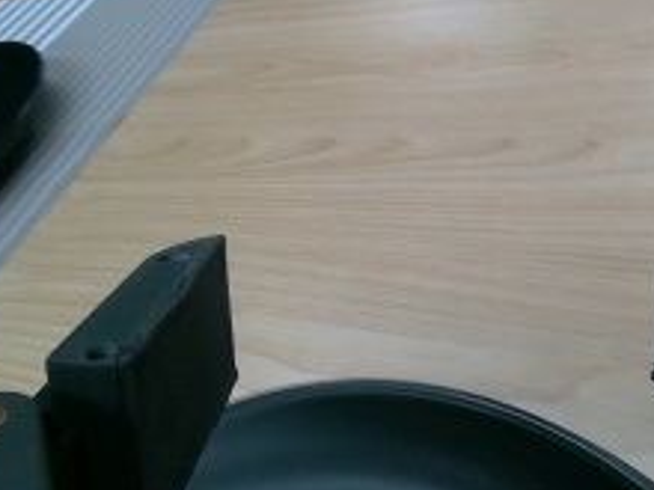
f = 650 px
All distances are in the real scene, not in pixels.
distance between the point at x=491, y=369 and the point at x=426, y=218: 0.07m
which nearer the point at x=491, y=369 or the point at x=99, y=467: The point at x=99, y=467
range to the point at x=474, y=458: 0.15m
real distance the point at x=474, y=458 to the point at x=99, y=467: 0.10m
